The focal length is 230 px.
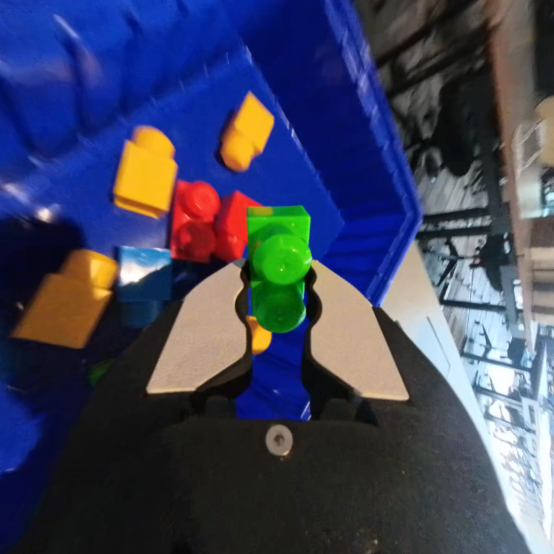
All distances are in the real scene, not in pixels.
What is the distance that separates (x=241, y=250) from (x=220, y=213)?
39mm

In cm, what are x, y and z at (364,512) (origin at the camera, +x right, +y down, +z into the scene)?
(1.6, 4.2, 4.1)

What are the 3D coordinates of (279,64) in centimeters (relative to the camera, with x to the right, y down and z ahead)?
(0.2, -21.5, 23.6)

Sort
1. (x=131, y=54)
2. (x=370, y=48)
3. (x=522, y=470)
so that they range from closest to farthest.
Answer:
(x=131, y=54)
(x=370, y=48)
(x=522, y=470)

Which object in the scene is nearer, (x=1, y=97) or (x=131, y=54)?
(x=1, y=97)

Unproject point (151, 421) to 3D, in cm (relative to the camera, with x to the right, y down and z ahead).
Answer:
(-3.0, 3.5, 5.6)

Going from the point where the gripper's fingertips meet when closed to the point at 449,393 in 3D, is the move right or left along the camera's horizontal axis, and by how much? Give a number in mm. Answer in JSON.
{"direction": "right", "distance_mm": 48}

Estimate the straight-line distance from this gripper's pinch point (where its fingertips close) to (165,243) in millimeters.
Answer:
113

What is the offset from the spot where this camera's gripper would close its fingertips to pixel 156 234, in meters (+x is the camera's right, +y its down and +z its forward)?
(-0.102, -0.028, 0.051)

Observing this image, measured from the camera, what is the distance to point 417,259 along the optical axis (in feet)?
1.689

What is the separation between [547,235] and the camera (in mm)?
1589

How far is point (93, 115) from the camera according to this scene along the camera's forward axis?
5.77 inches

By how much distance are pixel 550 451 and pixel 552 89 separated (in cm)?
511.5

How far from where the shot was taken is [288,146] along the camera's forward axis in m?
0.280

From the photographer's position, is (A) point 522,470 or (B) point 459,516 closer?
(B) point 459,516

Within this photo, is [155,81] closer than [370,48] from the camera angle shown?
Yes

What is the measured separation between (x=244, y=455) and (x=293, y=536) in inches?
0.57

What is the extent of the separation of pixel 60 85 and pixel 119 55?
33mm

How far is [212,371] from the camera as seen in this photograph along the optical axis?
6.8cm

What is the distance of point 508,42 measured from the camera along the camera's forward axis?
940 millimetres

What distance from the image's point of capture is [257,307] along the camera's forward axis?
117 mm

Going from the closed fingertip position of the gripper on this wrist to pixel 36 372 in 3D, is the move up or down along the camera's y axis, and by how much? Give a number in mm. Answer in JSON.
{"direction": "down", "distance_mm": 72}

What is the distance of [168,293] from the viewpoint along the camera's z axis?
172 mm

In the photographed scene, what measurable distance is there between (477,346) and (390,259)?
453.5cm

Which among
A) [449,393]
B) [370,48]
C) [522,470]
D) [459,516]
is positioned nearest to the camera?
[459,516]

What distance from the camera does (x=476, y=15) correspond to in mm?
2707

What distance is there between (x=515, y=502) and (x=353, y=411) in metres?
6.299
